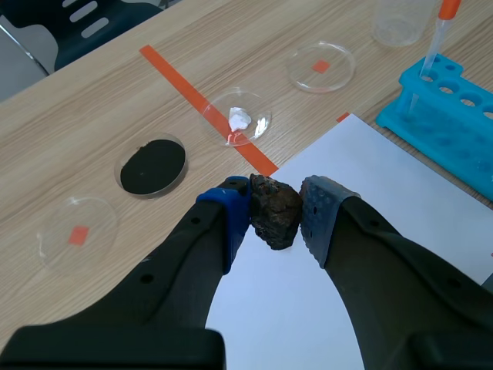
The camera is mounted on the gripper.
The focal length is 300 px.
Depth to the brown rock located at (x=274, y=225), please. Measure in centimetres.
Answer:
Roughly 13.8 centimetres.
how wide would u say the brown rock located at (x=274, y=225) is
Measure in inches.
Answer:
Probably around 0.9 inches.
